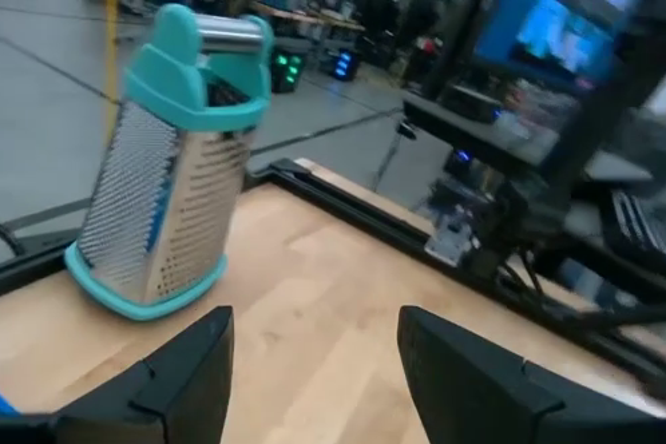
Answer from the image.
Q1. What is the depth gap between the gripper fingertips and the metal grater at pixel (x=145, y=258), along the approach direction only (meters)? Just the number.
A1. 0.235

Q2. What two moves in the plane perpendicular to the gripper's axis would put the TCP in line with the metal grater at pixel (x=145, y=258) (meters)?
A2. left by 0.118 and down by 0.077

